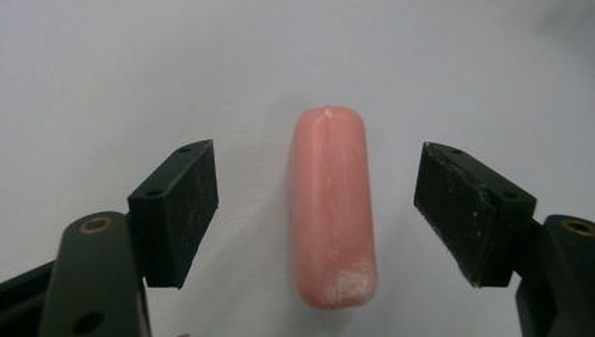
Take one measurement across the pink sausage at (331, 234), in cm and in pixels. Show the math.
True size ≈ 7.5 cm
Endpoints: (322, 107), (337, 307)
Size in the image = sqrt((337 - 322)^2 + (307 - 107)^2) = 201 px
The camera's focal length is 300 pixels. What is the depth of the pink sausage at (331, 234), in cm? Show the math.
Depth = focal length * true size / size in the image = 300 * 7.5 / 201 = 11.2 cm
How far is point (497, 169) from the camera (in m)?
0.178
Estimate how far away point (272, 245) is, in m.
0.157
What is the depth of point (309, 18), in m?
0.195
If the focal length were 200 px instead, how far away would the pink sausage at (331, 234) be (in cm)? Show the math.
Depth = focal length * true size / size in the image = 200 * 7.5 / 201 = 7.5 cm
